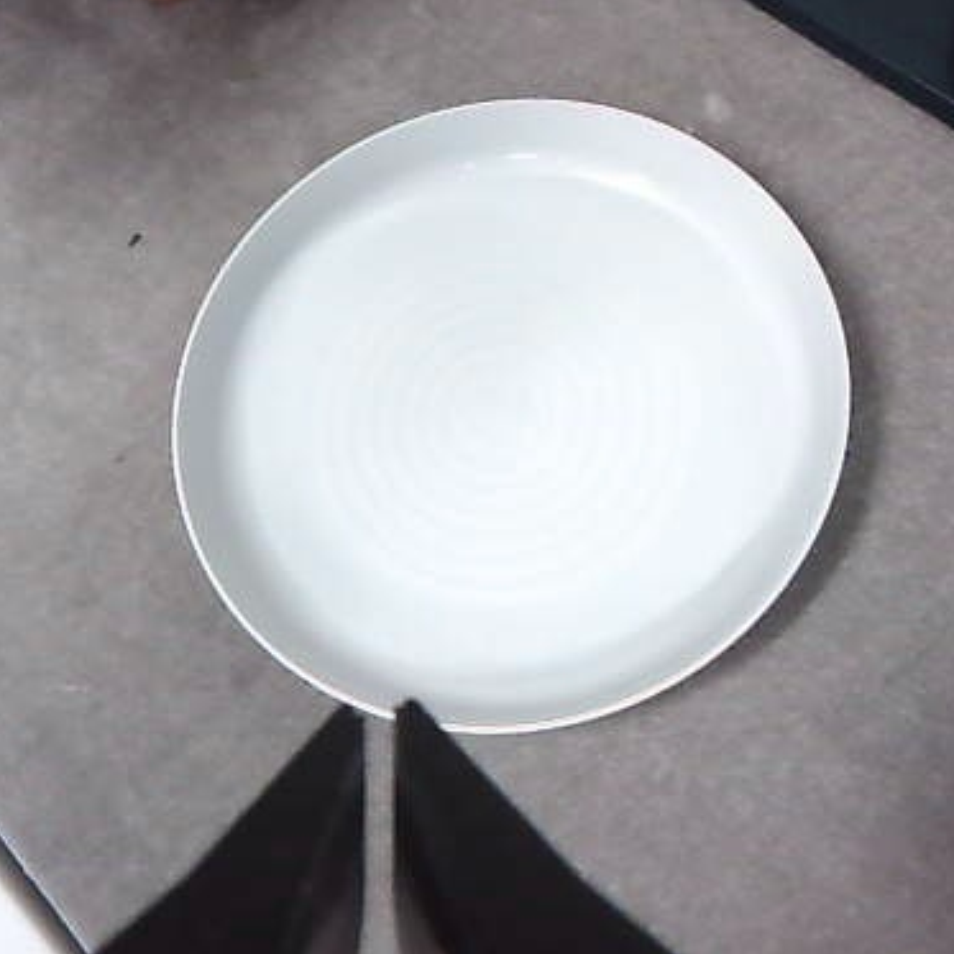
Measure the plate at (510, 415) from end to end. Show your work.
Real span ≈ 18.3 cm
Edge pixels: (175, 415), (847, 415)
Span in the image = 847 - 175 = 672 px
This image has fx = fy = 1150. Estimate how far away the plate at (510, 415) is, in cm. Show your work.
Depth = focal length × real span / span in the image = 1150 × 18.3 / 672 = 31.3 cm
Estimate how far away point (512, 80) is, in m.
0.366
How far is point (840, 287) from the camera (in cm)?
31.9
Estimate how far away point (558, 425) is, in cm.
32.3
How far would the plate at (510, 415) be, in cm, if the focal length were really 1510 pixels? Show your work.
Depth = focal length × real span / span in the image = 1510 × 18.3 / 672 = 41.1 cm
